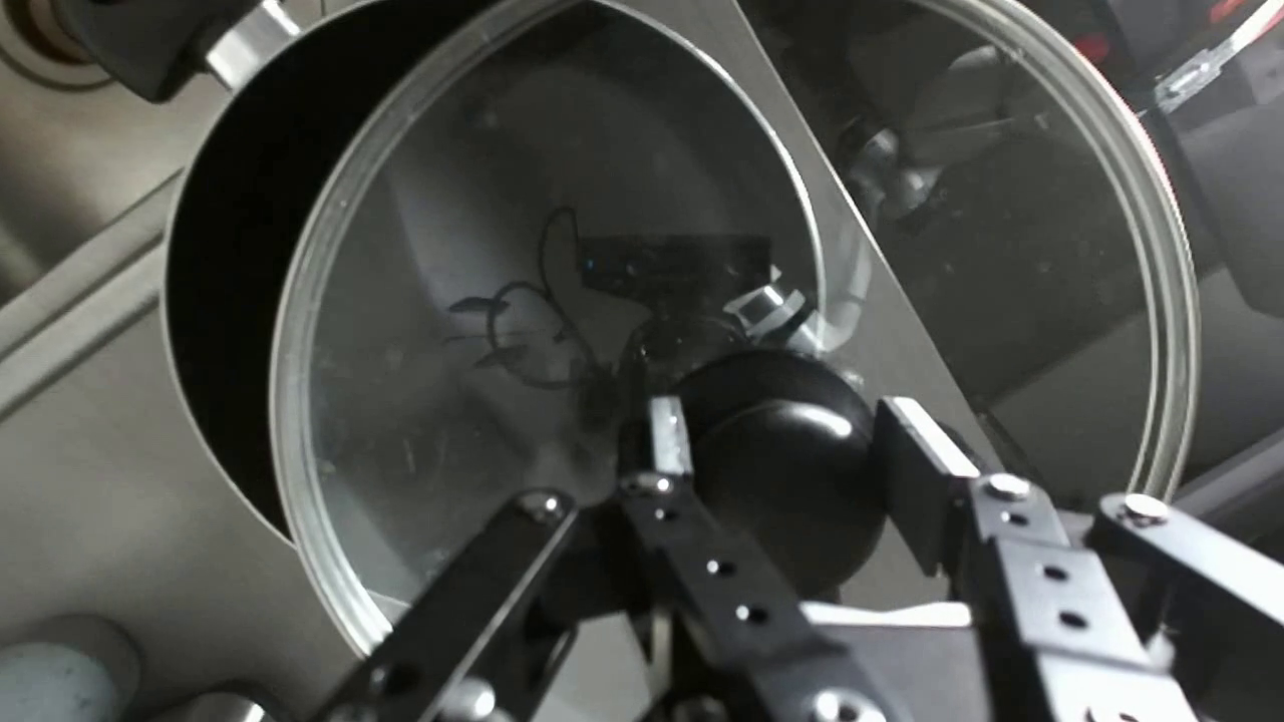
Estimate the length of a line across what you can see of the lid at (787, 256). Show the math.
Physical size ≈ 23.2 cm
Opposite edges: (276, 356), (1166, 183)
Apparent size = √((1166 − 276)² + (356 − 183)²) = 907 px
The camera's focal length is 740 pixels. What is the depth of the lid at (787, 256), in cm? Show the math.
Distance from the camera = focal length × physical size ÷ apparent size = 740 × 23.2 ÷ 907 = 18.9 cm
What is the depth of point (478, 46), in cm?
18.4
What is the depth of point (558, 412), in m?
0.21
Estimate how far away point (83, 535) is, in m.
0.40
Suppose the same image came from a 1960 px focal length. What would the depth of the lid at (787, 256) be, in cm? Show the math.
Distance from the camera = focal length × physical size ÷ apparent size = 1960 × 23.2 ÷ 907 = 50.1 cm
